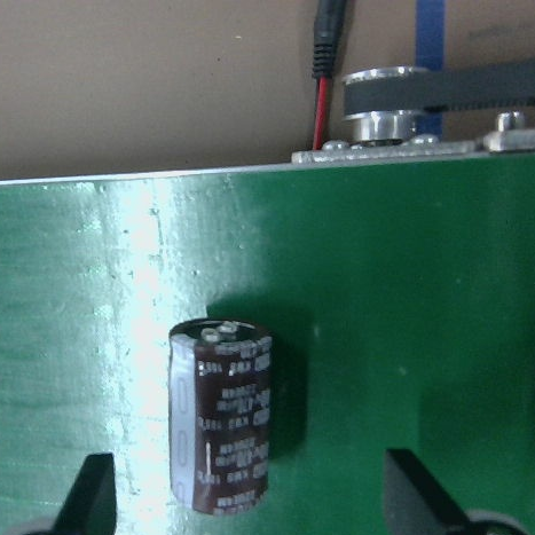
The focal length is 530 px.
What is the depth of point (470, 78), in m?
0.153
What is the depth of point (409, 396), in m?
0.160
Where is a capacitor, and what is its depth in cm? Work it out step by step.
Location: (220, 358)
Endpoints: (220, 320), (220, 514)
Apparent size = 514 - 320 = 194 px
Actual size ≈ 5.7 cm
Depth = focal length × actual size / apparent size = 530 × 5.7 / 194 = 15.6 cm
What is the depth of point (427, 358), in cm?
15.6
